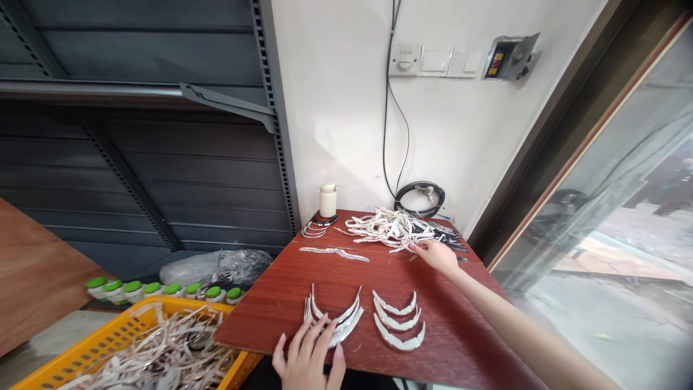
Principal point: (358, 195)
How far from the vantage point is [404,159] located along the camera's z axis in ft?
2.128

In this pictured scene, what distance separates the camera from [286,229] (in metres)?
0.809

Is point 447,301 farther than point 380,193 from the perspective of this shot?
No

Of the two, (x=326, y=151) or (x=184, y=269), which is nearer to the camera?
(x=326, y=151)

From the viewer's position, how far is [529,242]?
66.8cm

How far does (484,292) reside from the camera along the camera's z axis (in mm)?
318

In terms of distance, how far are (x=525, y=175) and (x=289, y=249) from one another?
0.792m

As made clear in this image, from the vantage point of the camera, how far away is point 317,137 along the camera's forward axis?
0.618m

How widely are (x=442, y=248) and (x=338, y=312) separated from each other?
295 mm

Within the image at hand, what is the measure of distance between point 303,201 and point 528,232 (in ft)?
3.047

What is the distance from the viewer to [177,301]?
1.835ft

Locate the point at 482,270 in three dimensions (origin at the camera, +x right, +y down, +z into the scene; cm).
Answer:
(34.5, 27.8, 47.5)

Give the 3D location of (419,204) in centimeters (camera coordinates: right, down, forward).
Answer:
(27.0, 5.4, 75.1)

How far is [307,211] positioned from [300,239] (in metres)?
0.274

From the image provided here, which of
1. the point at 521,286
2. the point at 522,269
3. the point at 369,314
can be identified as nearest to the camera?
the point at 369,314

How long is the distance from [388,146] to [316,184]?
35.7 centimetres

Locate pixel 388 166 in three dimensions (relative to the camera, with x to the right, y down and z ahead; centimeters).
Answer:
(11.9, -15.2, 67.4)

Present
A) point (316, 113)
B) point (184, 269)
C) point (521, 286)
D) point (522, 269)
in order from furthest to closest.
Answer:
point (521, 286), point (184, 269), point (522, 269), point (316, 113)

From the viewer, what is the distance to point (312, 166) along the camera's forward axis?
68.2cm

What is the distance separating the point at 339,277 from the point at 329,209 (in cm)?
35.5

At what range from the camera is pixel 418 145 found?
0.630m

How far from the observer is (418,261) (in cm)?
48.5
